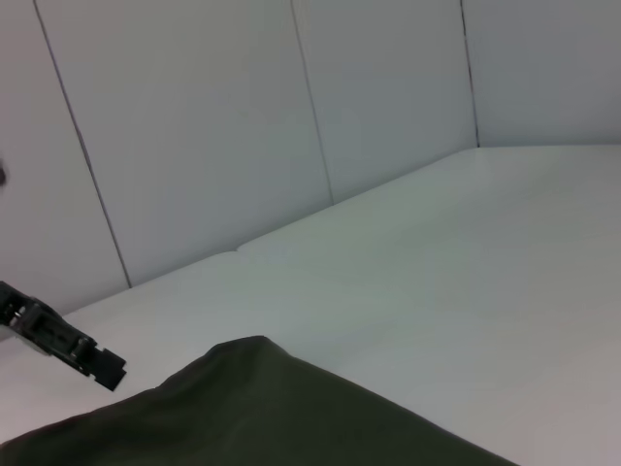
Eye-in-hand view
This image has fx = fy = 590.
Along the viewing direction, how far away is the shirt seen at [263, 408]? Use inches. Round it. about 18 inches
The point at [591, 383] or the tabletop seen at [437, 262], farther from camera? the tabletop seen at [437, 262]
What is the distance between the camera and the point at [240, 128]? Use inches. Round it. about 36 inches
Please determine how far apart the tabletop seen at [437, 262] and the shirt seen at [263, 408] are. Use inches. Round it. about 12 inches
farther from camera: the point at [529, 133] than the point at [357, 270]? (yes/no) yes
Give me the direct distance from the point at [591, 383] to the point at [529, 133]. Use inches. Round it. about 31 inches
